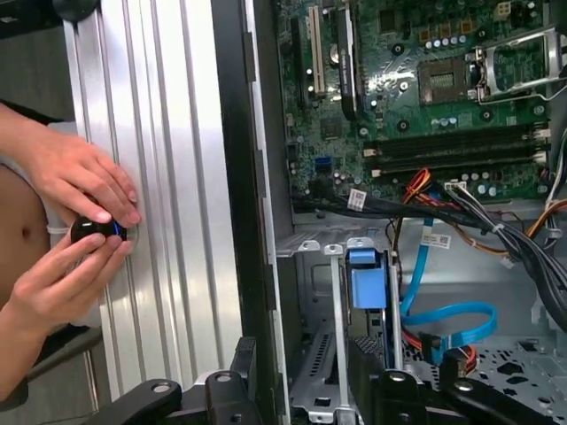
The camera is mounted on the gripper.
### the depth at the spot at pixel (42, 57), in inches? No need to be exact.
Roughly 59 inches.

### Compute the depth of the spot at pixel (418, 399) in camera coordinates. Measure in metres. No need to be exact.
About 0.10 metres.

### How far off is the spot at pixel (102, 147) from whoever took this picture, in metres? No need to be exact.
I'd say 0.46 metres.

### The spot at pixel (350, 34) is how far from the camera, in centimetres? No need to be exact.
It's about 29 centimetres away.

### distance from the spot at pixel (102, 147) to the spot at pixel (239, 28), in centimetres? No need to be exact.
The distance is about 32 centimetres.

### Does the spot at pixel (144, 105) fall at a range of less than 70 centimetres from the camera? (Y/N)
Y.

